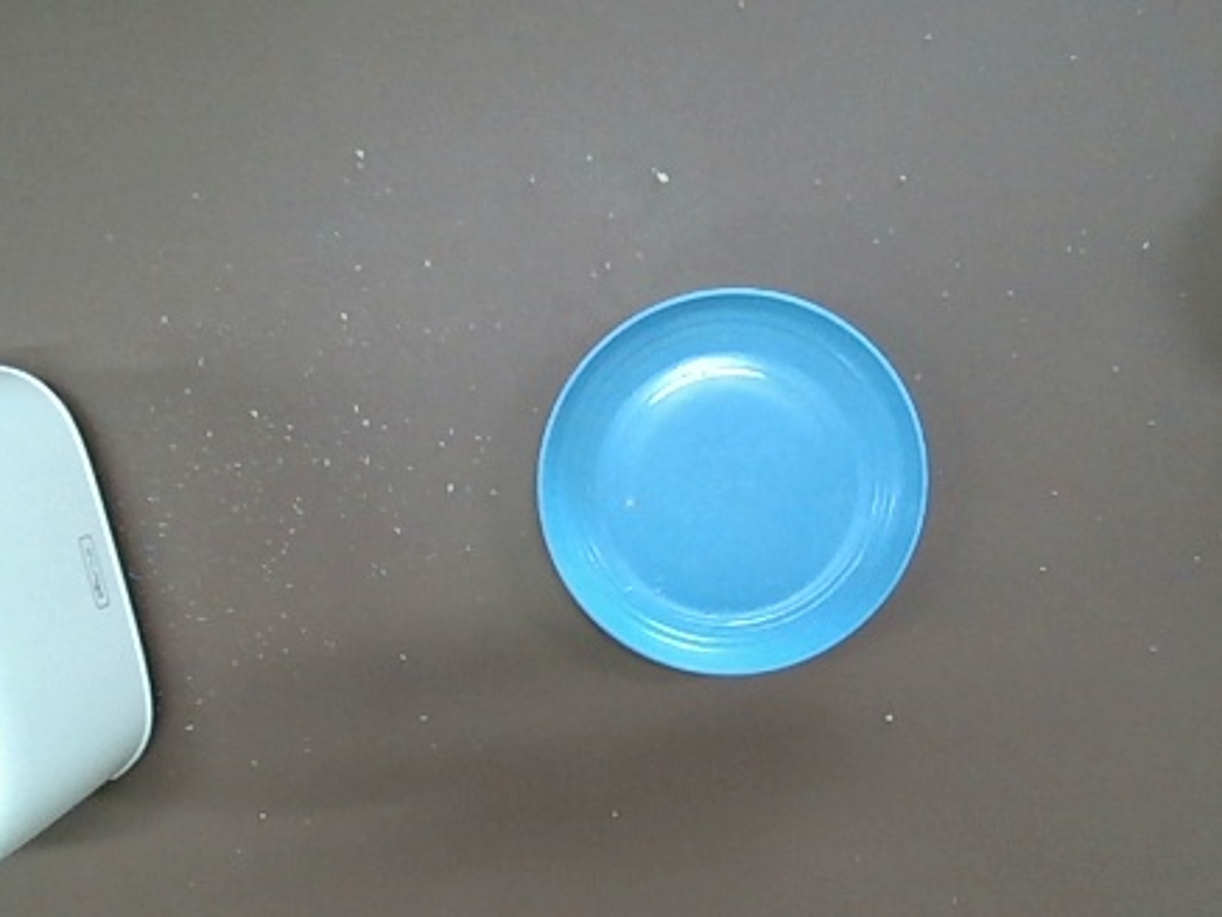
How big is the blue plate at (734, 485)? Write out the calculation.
Real size ≈ 19.8 cm
Opposite edges: (538, 482), (929, 482)
Apparent size = 929 - 538 = 391 px
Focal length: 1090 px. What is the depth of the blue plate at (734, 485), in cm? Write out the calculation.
Depth = focal length * real size / apparent size = 1090 * 19.8 / 391 = 55.2 cm
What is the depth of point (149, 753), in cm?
60.2
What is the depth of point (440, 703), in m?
0.60
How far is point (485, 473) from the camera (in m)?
0.58
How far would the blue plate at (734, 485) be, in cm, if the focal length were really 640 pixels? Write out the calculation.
Depth = focal length * real size / apparent size = 640 * 19.8 / 391 = 32.4 cm
